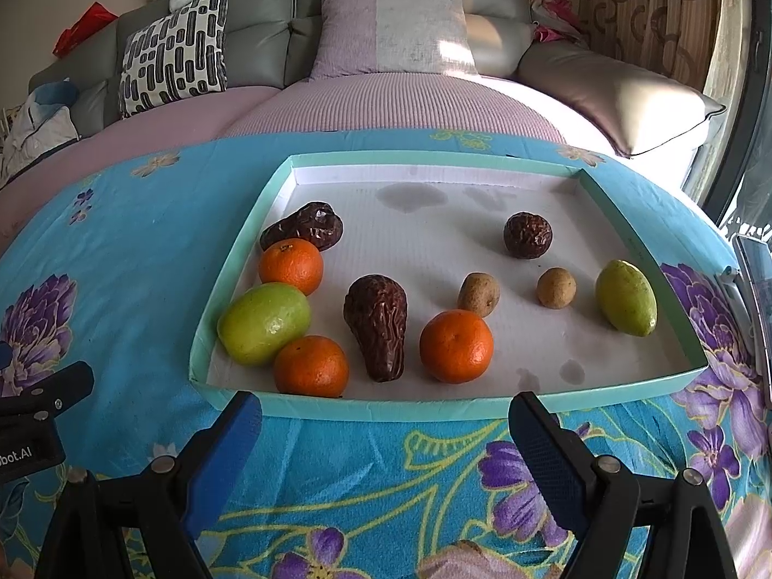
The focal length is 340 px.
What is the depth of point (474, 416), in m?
0.14
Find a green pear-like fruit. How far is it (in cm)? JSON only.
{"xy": [625, 296], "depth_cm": 16.4}
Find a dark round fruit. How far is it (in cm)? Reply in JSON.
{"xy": [528, 234], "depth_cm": 20.5}
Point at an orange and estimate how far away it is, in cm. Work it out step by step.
Pixel: (455, 341)
Opposite edges: (456, 309), (456, 383)
Span in pixels = 383 − 309 = 74 px
Real span ≈ 3.5 cm
Distance = focal length × real span / span in pixels = 340 × 3.5 / 74 = 16.1 cm
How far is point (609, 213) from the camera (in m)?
0.24
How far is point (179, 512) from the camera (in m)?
0.05
